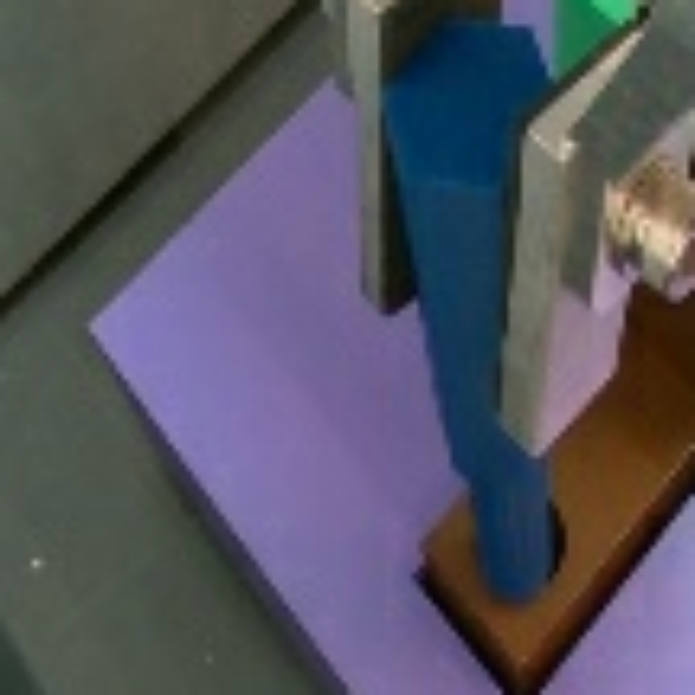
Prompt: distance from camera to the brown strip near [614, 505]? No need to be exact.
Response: Depth: 8 inches.

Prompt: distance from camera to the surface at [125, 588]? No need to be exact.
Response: Depth: 11 inches.

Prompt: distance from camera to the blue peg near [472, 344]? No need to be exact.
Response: Depth: 6 inches.

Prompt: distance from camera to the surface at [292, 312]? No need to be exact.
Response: Depth: 10 inches.

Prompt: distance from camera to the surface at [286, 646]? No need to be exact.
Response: Depth: 11 inches.

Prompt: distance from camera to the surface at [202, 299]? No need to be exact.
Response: Depth: 10 inches.

